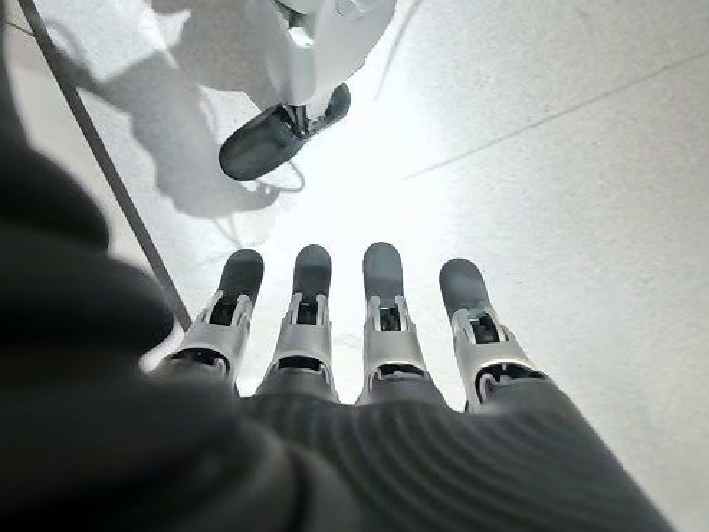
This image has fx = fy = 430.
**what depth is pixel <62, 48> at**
0.466 metres

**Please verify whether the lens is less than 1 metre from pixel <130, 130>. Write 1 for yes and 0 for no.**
1

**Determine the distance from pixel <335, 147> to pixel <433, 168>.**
0.125 metres

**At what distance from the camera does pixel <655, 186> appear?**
0.582 metres

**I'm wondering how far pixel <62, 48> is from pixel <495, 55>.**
0.504 metres

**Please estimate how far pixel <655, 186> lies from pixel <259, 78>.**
0.507 metres

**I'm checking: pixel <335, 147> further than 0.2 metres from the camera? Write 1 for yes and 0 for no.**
1

